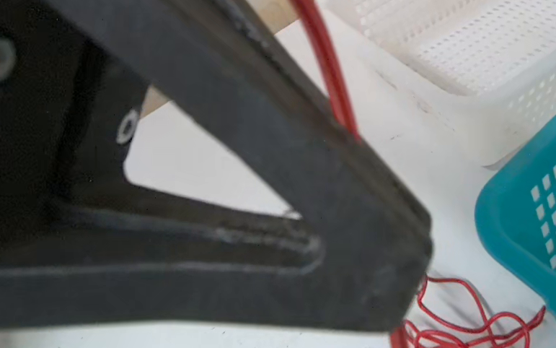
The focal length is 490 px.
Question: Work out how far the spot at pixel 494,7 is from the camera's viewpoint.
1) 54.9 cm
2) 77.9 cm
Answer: 1) 54.9 cm

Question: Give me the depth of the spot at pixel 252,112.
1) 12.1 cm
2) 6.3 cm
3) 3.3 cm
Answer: 2) 6.3 cm

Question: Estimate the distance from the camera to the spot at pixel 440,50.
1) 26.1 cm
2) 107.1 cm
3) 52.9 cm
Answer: 3) 52.9 cm

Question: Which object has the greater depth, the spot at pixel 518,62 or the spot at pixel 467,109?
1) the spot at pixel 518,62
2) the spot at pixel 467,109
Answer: 1) the spot at pixel 518,62

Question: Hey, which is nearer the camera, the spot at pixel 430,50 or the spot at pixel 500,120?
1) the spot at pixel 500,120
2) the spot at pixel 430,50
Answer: 1) the spot at pixel 500,120

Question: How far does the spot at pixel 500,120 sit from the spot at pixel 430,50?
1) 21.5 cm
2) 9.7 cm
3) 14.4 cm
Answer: 1) 21.5 cm

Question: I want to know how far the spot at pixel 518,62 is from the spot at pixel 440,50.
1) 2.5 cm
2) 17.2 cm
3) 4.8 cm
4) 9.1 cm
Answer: 4) 9.1 cm

